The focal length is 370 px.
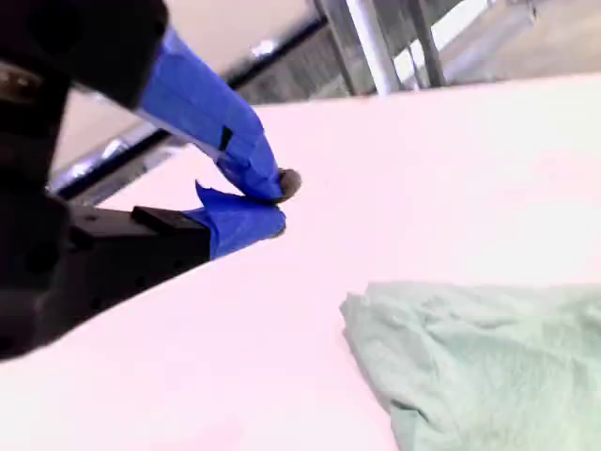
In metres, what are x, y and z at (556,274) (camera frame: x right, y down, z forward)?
(0.136, 0.024, 0.196)

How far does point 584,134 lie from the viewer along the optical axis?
0.250 metres

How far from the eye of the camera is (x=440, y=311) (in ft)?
0.673

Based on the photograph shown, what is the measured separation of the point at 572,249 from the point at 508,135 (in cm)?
12.1

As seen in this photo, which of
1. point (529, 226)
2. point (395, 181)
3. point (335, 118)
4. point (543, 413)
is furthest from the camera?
point (335, 118)

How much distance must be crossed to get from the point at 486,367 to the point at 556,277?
66 millimetres

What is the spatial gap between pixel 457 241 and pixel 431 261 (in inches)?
0.87

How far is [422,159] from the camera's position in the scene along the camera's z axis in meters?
0.323

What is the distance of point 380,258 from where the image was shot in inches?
10.50

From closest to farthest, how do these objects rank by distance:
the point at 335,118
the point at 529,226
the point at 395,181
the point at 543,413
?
the point at 543,413, the point at 529,226, the point at 395,181, the point at 335,118

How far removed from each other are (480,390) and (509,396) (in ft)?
0.039

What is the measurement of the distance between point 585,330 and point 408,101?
303 millimetres

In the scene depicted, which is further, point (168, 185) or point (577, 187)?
point (168, 185)

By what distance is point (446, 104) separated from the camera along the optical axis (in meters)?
0.360

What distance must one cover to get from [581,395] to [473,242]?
106 mm

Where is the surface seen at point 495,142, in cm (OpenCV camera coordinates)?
(15.2, -7.0, 29.1)

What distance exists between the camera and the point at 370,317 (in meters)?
0.222

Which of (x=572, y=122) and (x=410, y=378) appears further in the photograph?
(x=572, y=122)

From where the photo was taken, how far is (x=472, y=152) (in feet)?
0.971

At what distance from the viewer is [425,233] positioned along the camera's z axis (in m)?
0.263

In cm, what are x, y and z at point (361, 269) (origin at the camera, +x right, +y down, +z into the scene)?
(4.2, 2.8, 26.9)

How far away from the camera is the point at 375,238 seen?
285mm

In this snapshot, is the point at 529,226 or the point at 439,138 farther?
the point at 439,138
